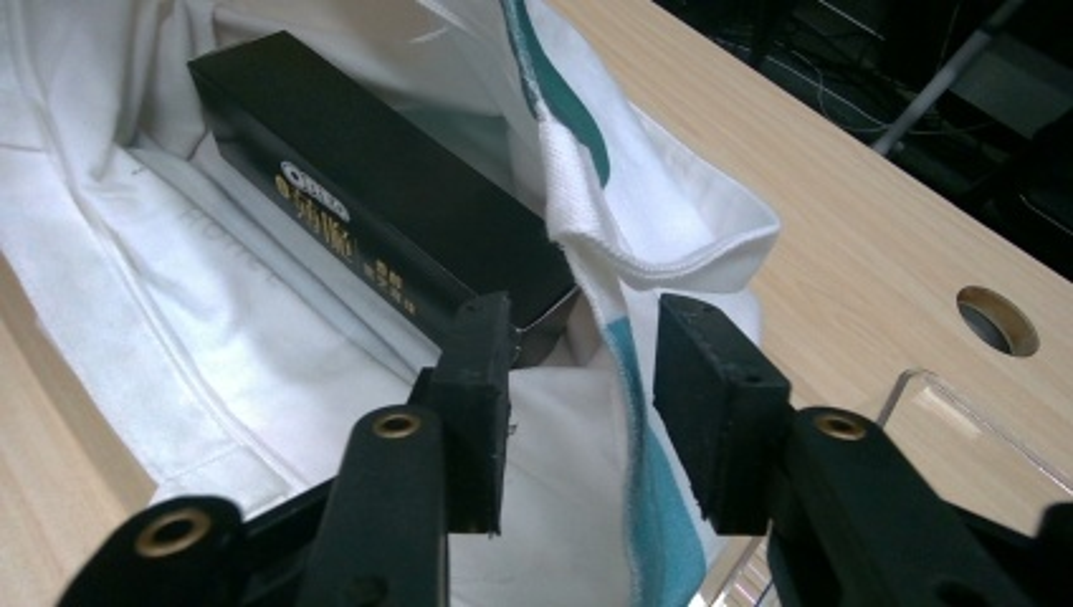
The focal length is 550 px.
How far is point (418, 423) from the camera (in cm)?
6.9
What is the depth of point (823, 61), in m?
1.805
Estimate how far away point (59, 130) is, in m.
0.222
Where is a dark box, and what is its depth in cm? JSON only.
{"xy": [423, 226], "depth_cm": 20.4}
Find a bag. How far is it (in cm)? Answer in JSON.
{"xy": [236, 347], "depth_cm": 20.5}
